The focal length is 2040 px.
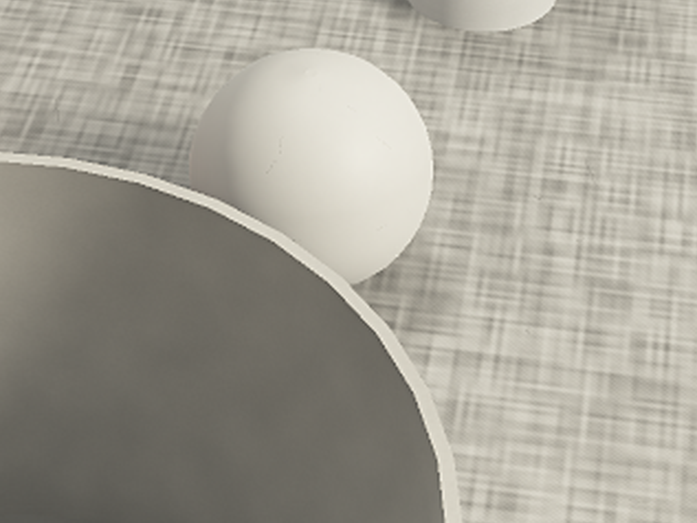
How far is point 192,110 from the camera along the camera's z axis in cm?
63.0

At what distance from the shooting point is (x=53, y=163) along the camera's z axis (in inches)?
17.00

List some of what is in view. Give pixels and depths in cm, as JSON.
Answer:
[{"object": "ball", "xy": [319, 157], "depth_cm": 52.5}]

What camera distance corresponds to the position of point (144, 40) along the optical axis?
2.154 ft

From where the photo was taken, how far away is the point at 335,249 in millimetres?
534

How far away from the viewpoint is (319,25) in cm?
66.4

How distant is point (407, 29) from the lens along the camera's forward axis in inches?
26.11
